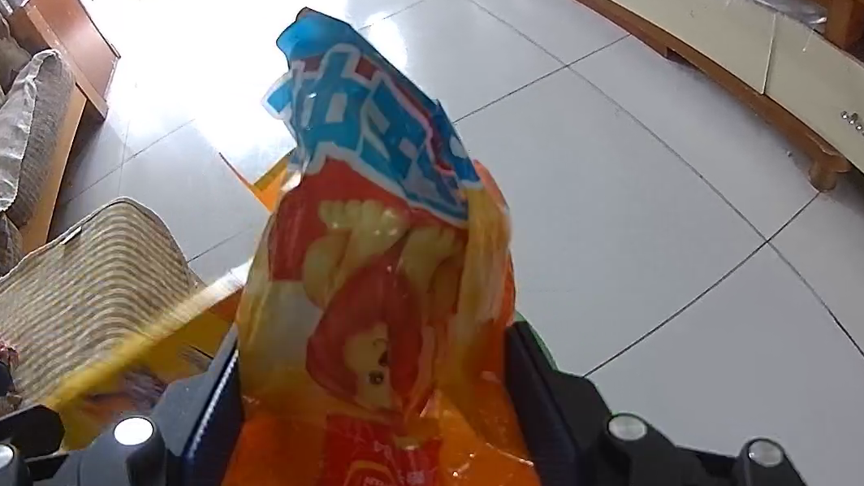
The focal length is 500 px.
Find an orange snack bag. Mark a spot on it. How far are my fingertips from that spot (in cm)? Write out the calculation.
Where the fingertips would meet: pixel (385, 343), depth ≈ 12.9 cm
Orange snack bag: pixel (382, 453), depth ≈ 9.5 cm
Ahead = object depth - fingertip depth = 9.5 - 12.9 = -3.4 cm
Right of the fingertips ≈ -0.1 cm
Down from the fingertips ≈ 1.5 cm
Straight-line distance = √(ahead² + right² + down²) = √((-3.4)² + (-0.1)² + 1.5²) = 3.7 cm
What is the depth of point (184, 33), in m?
2.078
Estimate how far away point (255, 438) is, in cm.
10.6
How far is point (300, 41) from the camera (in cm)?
9.9
